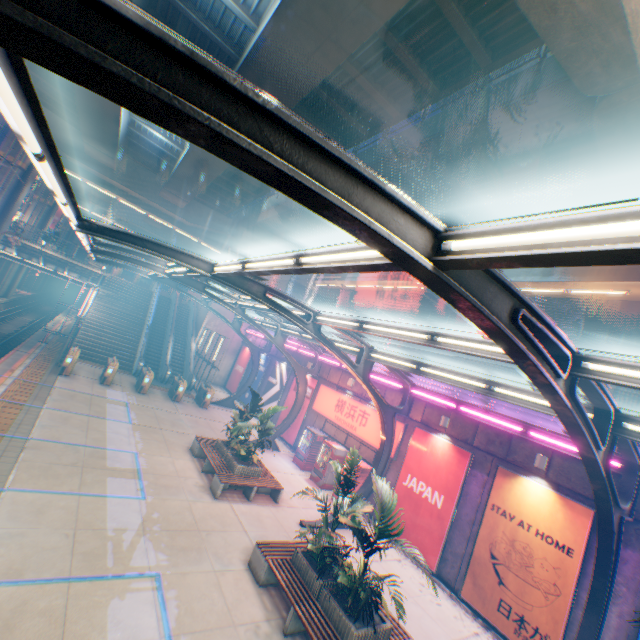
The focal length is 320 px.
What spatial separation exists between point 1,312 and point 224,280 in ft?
118

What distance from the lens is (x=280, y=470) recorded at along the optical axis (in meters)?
15.8

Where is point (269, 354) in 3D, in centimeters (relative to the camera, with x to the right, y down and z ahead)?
(-425, 290, 2691)

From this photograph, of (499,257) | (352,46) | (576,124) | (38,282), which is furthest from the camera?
(38,282)

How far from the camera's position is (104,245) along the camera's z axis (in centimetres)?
7644

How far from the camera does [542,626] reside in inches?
345

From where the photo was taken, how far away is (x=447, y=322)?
40500 millimetres

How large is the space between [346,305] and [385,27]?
47962mm

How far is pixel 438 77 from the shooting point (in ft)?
34.3

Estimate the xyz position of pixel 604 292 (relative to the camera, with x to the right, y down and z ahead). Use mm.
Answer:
(13767, -1331, 15484)

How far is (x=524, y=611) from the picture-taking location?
9.14m

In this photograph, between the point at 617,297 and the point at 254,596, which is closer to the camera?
the point at 254,596

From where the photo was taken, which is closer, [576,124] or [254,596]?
[254,596]

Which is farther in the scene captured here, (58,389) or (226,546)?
(58,389)

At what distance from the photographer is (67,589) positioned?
5.92 meters

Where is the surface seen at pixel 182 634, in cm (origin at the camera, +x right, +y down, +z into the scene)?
(-255, 583, 593)

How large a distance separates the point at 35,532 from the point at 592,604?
12546 millimetres

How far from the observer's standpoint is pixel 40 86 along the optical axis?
20625mm

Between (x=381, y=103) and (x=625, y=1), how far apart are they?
798 centimetres

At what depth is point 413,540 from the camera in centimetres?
1220

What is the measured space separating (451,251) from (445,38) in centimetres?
1041

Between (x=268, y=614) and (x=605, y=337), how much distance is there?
107 ft

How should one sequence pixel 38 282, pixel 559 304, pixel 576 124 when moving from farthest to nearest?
pixel 38 282, pixel 559 304, pixel 576 124
